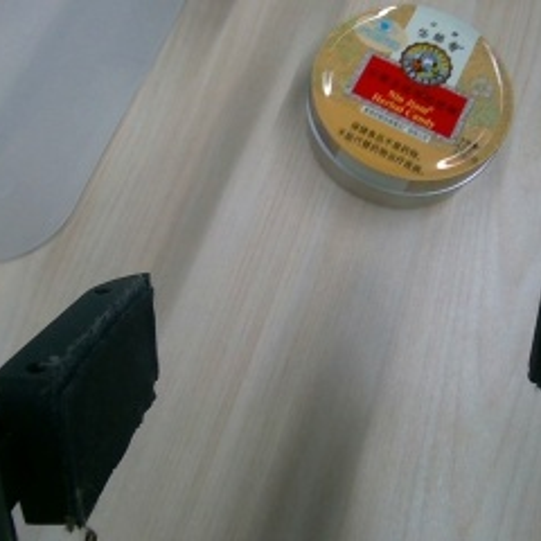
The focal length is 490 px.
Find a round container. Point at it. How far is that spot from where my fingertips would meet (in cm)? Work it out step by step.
Where the fingertips would meet: at (344, 303), depth ≈ 11.4 cm
Round container: at (409, 95), depth ≈ 16.5 cm
Ahead = object depth − fingertip depth = 16.5 − 11.4 = 5.1 cm
Right of the fingertips ≈ 2.7 cm
Down from the fingertips ≈ -6.7 cm
Straight-line distance = √(ahead² + right² + down²) = √(5.1² + 2.7² + (-6.7)²) = 8.8 cm
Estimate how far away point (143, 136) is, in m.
0.18
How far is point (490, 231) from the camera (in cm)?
17.9
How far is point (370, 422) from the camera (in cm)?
15.7
